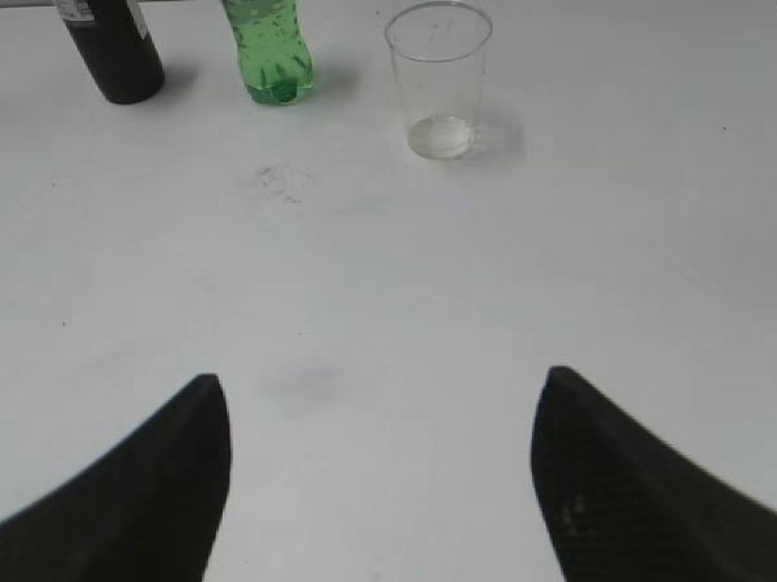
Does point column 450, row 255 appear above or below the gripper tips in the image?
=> Above.
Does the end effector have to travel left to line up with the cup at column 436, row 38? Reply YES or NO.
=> NO.
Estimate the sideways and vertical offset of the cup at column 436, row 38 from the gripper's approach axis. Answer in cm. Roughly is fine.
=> 5cm to the right; 5cm up.
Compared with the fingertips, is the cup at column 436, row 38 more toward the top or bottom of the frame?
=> Top.
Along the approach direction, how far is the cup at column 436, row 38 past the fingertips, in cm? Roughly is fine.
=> About 40cm.
